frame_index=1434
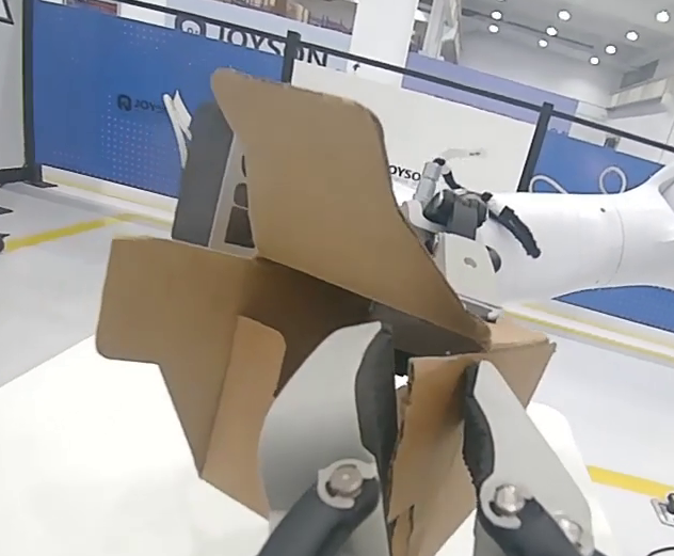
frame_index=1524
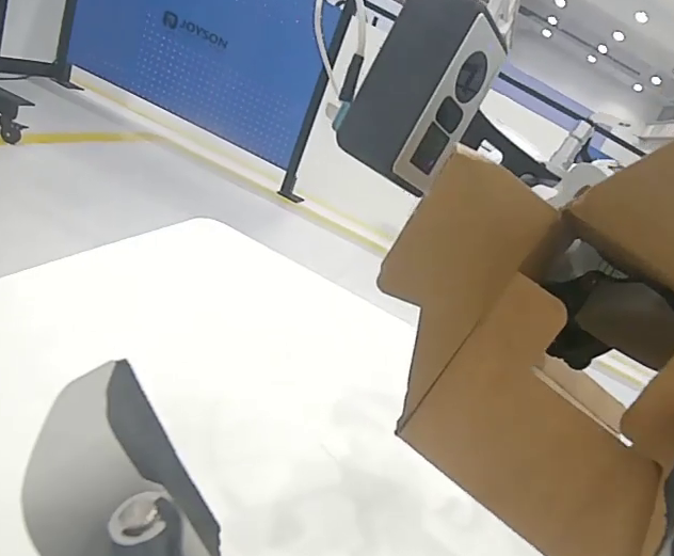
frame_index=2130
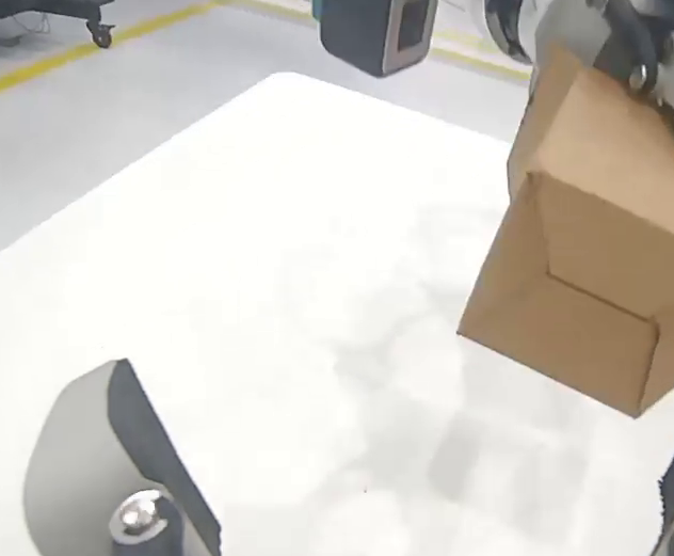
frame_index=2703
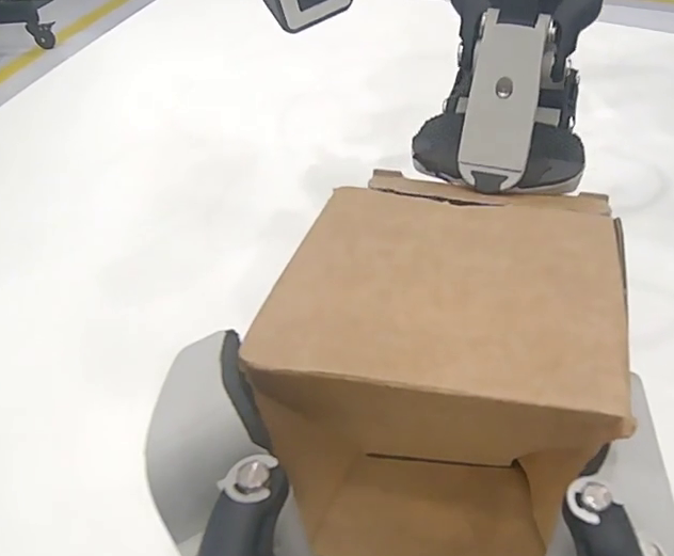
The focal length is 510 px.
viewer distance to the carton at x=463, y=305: 0.12 m
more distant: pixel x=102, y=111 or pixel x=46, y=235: Pixel x=102, y=111
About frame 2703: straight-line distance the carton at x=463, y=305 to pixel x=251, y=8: 0.50 m
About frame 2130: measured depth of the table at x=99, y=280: 0.40 m
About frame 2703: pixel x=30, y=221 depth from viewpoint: 0.30 m
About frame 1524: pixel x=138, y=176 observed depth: 2.67 m
